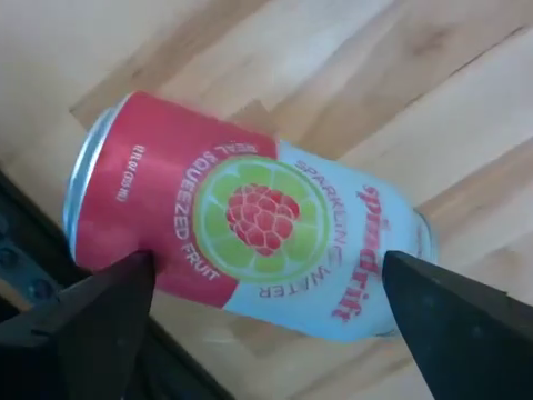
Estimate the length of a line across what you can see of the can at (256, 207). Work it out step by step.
Physical size ≈ 5.7 cm
Edge pixels: (222, 306), (279, 141)
Size in the image = √((279 − 222)² + (306 − 141)²) = 175 px
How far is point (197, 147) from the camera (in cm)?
10.8
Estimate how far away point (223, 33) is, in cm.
14.3
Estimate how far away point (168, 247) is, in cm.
10.5
